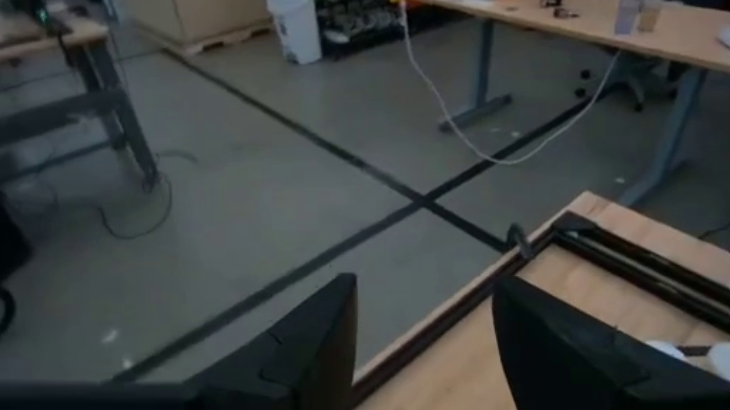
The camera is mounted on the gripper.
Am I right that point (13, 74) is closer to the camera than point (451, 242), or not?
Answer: no
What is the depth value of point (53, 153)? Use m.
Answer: 2.83 m
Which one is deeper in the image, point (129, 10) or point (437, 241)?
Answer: point (129, 10)
